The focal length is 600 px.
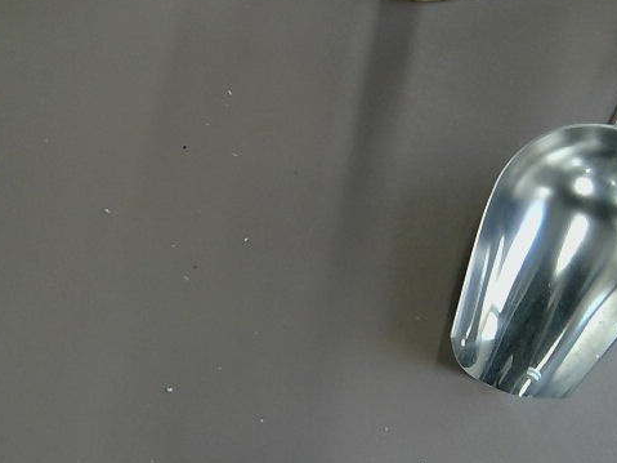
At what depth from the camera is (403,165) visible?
1.167 ft

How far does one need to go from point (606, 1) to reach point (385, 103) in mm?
149

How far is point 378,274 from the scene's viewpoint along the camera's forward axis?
0.345 m

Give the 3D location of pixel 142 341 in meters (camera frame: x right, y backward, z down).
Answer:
(-0.096, -0.342, 0.064)

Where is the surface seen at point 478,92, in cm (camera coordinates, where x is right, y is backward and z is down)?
(10.2, -36.3, -8.4)

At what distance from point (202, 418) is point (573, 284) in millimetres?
215

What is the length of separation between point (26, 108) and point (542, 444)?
36.3cm

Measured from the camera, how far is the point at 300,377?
336 millimetres

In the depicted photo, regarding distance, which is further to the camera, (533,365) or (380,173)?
(380,173)

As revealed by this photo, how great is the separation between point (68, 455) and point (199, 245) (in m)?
0.140

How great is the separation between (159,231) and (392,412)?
17.0 cm

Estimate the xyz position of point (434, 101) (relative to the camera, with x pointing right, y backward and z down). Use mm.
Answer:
(76, -362, -78)

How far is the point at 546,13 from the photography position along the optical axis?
370 millimetres

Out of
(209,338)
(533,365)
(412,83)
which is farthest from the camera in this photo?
(412,83)

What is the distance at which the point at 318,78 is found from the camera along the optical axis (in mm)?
367

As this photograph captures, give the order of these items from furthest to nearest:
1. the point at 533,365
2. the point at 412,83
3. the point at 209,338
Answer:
the point at 412,83
the point at 209,338
the point at 533,365

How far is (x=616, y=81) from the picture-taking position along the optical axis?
0.361 meters

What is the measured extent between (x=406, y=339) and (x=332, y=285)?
0.052 meters

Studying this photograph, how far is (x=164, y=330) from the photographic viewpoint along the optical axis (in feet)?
1.124

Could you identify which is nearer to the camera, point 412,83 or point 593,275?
point 593,275

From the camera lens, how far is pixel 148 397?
0.336m

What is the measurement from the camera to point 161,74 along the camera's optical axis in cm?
37.0

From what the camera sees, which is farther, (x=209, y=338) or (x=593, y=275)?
(x=209, y=338)
